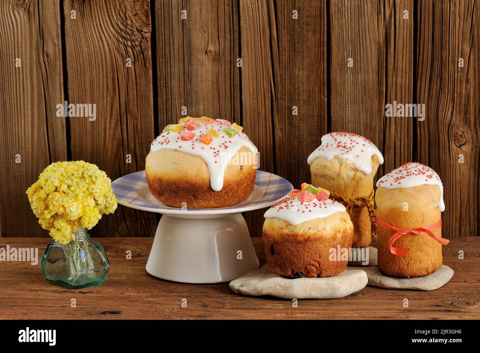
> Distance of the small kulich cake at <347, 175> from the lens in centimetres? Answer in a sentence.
Relative to the camera, the small kulich cake at <347, 175> sits at a depth of 98.3 cm.
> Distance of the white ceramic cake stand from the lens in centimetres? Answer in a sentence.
Relative to the camera, the white ceramic cake stand sits at a depth of 98.9 cm.
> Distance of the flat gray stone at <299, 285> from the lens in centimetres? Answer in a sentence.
Relative to the camera, the flat gray stone at <299, 285> sits at a depth of 91.1 cm.
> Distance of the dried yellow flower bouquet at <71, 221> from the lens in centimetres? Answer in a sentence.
Relative to the camera, the dried yellow flower bouquet at <71, 221> sits at a depth of 93.8 cm.
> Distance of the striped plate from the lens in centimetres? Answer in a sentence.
Relative to the camera, the striped plate sits at a depth of 100.3 cm.
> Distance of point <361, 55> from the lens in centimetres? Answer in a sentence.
Relative to the camera, point <361, 55> sits at a depth of 111.5 cm.
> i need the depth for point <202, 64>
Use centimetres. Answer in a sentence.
In this image, the depth of point <202, 64> is roughly 112.5 cm.
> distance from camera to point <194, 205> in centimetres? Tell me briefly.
The camera sees point <194, 205> at a depth of 97.5 cm.
